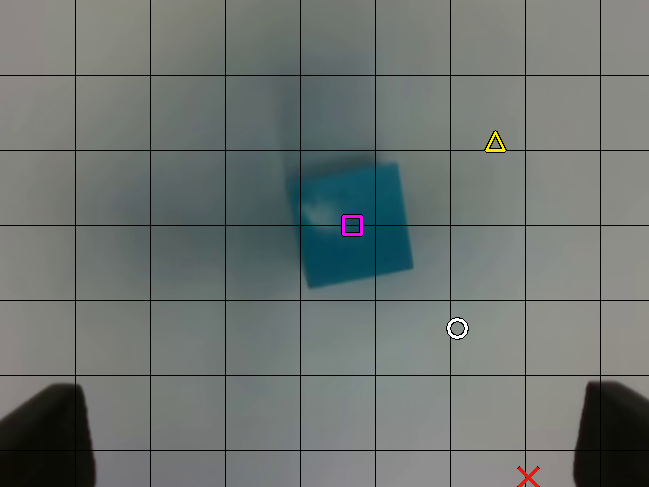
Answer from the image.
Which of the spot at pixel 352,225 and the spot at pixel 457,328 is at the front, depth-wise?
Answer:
the spot at pixel 352,225
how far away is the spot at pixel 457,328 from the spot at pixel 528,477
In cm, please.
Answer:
7.4 centimetres
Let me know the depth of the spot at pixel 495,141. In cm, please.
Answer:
27.0 centimetres
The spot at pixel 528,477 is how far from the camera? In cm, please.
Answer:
28.5 centimetres
